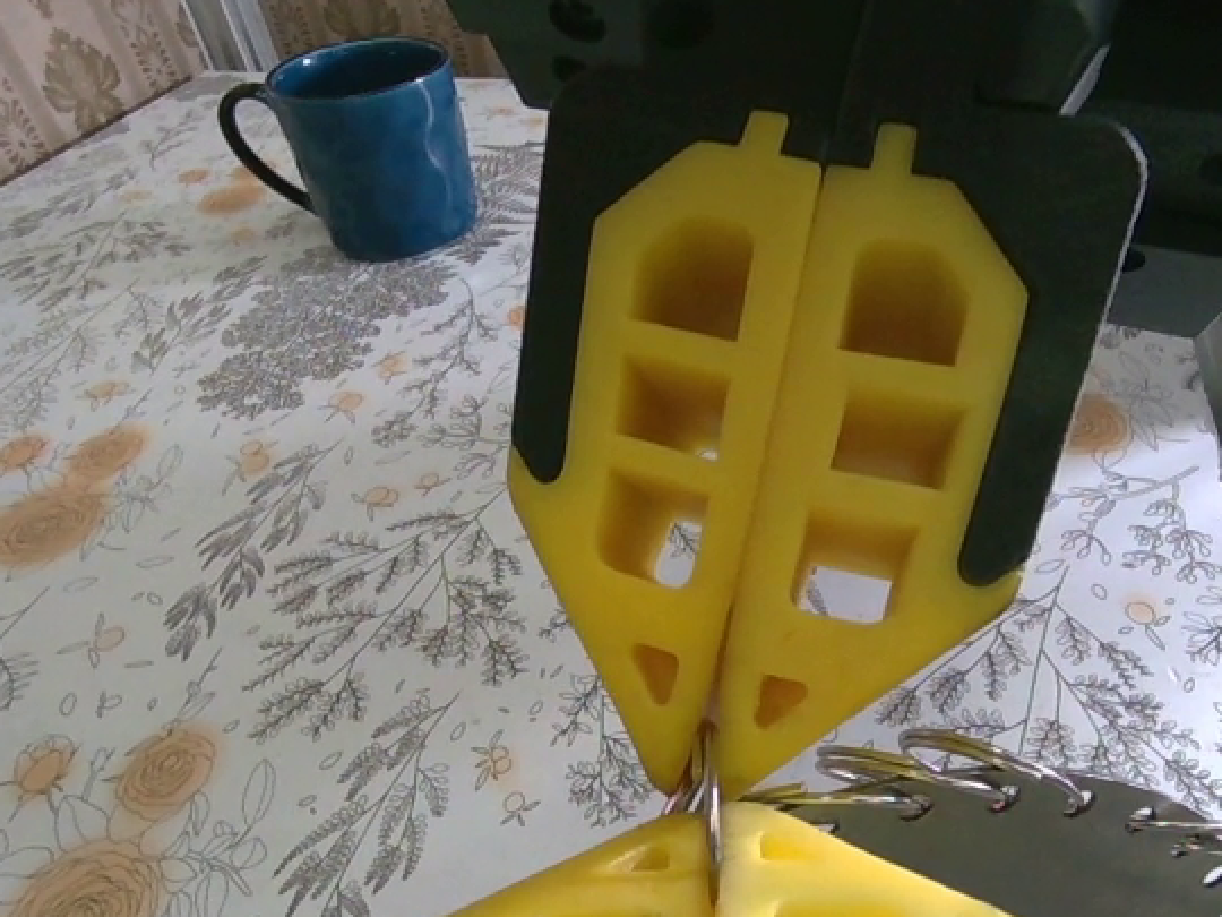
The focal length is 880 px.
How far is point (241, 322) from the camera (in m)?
0.430
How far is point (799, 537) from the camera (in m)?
0.084
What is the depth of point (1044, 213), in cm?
7.6
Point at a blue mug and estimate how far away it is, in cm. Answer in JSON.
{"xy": [367, 109], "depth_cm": 40.2}
